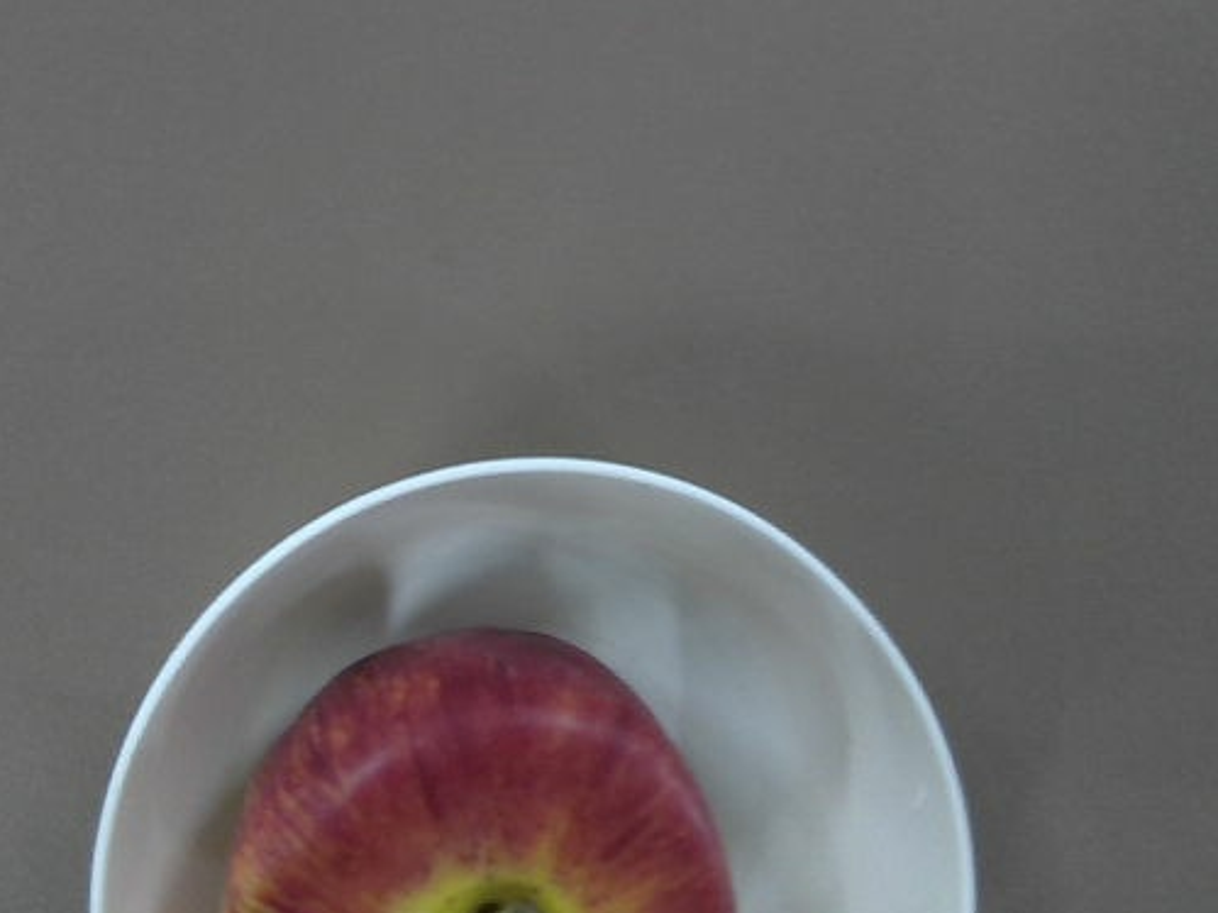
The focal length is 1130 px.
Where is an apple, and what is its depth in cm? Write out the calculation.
Location: (474, 782)
Opposite edges: (252, 779), (694, 779)
Size in pixels = 694 - 252 = 442 px
Physical size ≈ 6.3 cm
Distance from the camera = focal length · physical size / size in pixels = 1130 · 6.3 / 442 = 16.1 cm
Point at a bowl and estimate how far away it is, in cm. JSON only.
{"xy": [799, 716], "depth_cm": 18.1}
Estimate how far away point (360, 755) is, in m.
0.152
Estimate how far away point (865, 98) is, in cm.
20.6
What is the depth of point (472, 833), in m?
0.149
